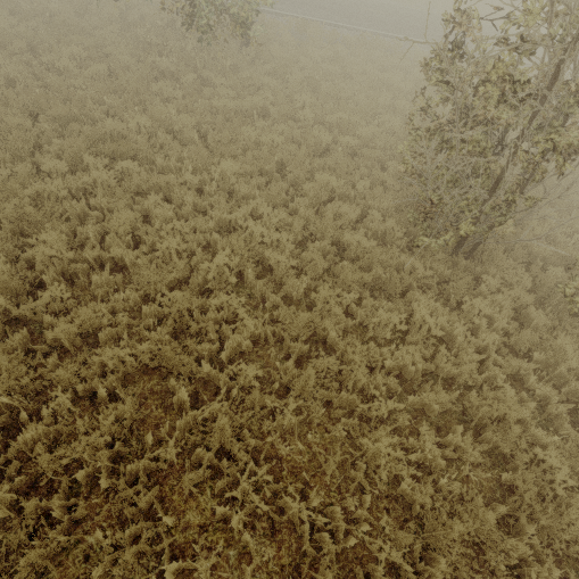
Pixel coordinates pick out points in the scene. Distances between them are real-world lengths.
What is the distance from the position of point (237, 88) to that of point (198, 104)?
5.31 feet

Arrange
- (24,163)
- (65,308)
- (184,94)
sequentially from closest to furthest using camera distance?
(65,308), (24,163), (184,94)

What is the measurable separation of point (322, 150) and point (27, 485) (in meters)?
8.51

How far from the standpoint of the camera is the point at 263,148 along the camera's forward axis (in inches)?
321

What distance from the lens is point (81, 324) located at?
5.46 metres

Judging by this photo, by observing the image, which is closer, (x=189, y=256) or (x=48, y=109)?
(x=189, y=256)

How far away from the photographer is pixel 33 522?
3821mm

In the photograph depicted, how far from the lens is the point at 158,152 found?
7901 millimetres

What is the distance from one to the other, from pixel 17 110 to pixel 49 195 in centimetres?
285

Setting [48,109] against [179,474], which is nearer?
[179,474]

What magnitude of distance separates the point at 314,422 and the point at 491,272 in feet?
15.3

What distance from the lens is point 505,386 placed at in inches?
215

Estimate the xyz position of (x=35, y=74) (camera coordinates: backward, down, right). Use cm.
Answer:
(-997, -616, -724)

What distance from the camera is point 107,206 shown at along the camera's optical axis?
684cm

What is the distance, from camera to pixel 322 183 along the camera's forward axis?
25.5 feet

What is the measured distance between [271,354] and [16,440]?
3.22 meters

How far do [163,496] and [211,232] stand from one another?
4.43 metres

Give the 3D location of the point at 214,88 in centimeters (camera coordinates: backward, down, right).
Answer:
(-1117, -645, -240)

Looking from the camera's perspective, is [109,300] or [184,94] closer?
[109,300]

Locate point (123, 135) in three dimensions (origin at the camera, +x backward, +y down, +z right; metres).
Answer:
(-8.44, -3.69, -3.96)

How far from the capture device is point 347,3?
1939 cm

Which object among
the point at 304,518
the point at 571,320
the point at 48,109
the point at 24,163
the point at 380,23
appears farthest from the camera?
the point at 380,23

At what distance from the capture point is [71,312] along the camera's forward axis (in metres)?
5.14
